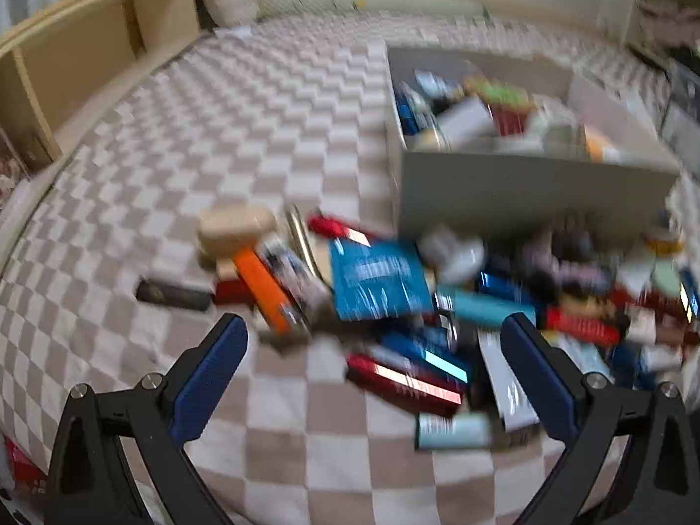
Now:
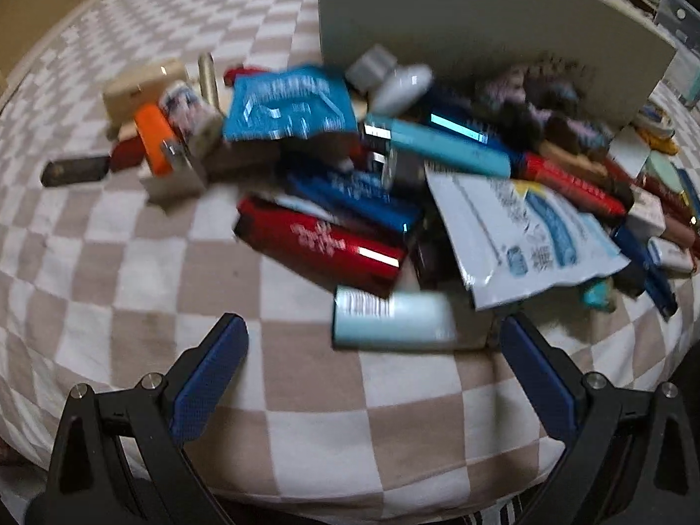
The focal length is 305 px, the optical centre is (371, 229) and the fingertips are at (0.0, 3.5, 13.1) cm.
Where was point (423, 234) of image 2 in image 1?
[474, 379]
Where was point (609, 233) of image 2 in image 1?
[605, 357]
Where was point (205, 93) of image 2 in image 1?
[300, 250]
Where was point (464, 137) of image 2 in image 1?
[504, 300]
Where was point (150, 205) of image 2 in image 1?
[263, 345]
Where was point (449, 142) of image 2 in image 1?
[494, 309]
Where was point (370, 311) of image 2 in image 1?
[440, 428]
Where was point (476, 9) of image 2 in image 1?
[520, 190]
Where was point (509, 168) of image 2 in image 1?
[535, 320]
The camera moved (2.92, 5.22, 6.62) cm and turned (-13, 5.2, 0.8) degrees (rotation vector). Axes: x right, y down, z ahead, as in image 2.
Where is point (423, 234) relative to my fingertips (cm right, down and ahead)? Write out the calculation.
Match in image 1: (474, 379)
Lens distortion: too large to triangulate
Depth ≈ 13.7 cm
Right of the camera = (x − centre x) × depth / focal length = (423 − 371) × 13.7 / 305 = 2.3 cm
Down from the camera = (y − centre y) × depth / focal length = (234 − 229) × 13.7 / 305 = 0.2 cm
From the fingertips = (right, down, depth) − fingertips = (2.3, 0.2, 13.7) − (0.0, 3.5, 13.1) = (2.3, -3.3, 0.6) cm
Between the fingers? no
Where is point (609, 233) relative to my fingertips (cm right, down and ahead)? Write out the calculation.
Match in image 1: (605, 357)
Lens distortion: too large to triangulate
Depth ≈ 15.0 cm
Right of the camera ≈ 15.1 cm
Down from the camera ≈ 0.3 cm
From the fingertips = (right, down, depth) − fingertips = (15.1, 0.3, 15.0) − (0.0, 3.5, 13.1) = (15.1, -3.2, 1.9) cm
Between the fingers? no
